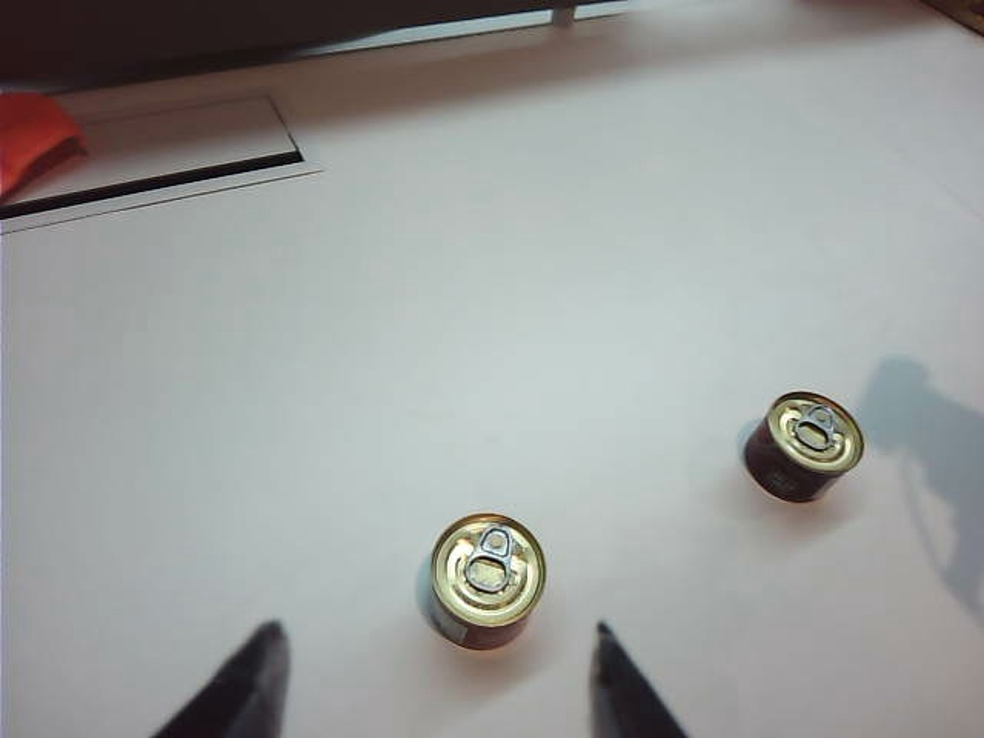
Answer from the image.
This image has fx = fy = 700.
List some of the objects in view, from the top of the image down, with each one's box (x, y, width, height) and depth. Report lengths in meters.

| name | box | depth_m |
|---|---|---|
| red fabric object | [0, 92, 85, 111] | 0.501 |
| small tin can | [744, 391, 120, 112] | 0.399 |
| small tin can | [429, 514, 117, 136] | 0.318 |

